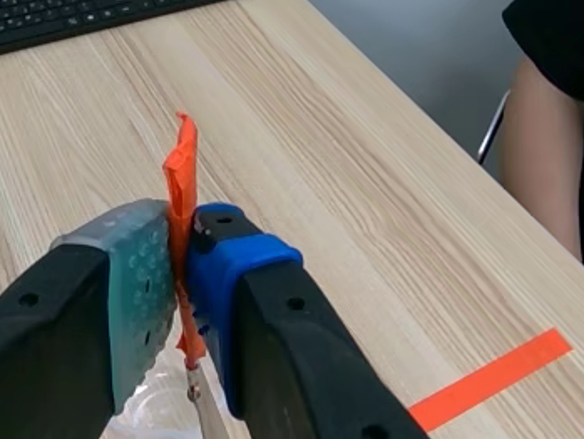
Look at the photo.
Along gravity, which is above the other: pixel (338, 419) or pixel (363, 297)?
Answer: pixel (338, 419)
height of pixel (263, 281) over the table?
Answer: 13.7 inches
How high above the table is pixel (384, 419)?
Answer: 14.3 inches
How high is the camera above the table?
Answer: 16.9 inches
